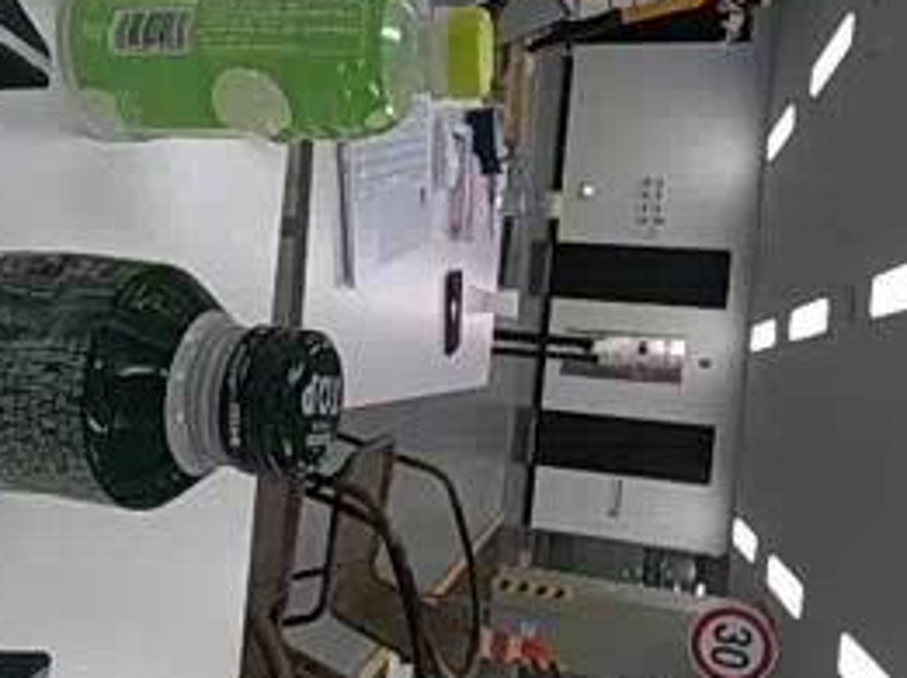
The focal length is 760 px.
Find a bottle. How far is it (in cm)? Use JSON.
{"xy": [29, 373], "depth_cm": 17.1}
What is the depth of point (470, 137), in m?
1.396
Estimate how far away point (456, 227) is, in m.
1.375
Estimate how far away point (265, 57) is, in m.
0.252
